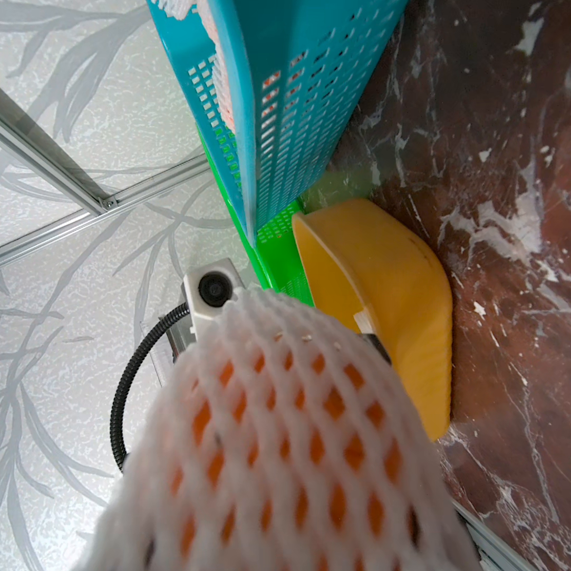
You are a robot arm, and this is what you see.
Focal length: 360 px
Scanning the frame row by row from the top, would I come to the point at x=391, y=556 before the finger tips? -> no
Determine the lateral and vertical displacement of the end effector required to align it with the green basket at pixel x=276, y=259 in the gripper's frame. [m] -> 0.01 metres to the left, 0.10 metres down
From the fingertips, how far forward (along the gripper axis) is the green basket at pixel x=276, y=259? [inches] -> 16 inches
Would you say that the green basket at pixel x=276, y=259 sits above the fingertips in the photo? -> yes
